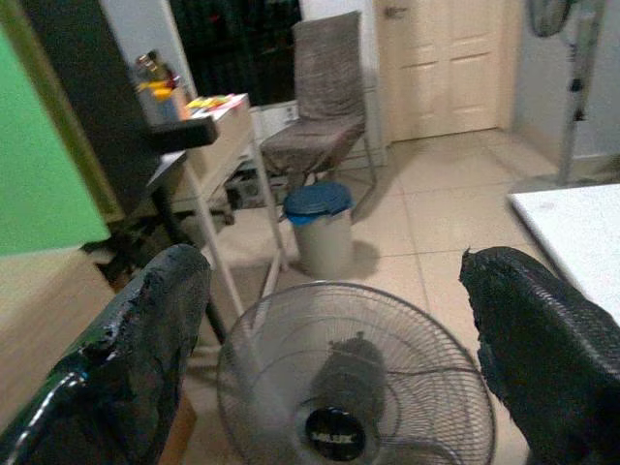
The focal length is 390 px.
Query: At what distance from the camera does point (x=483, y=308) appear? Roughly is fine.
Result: 89 mm
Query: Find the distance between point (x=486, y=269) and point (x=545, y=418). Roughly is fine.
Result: 30 mm
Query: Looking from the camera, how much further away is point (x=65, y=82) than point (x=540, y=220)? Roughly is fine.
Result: 84 mm
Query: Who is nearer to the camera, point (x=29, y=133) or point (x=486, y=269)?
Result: point (x=486, y=269)
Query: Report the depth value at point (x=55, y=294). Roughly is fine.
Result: 449 mm
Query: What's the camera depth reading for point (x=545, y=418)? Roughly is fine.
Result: 70 mm
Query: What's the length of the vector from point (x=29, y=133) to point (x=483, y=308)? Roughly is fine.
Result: 542 mm
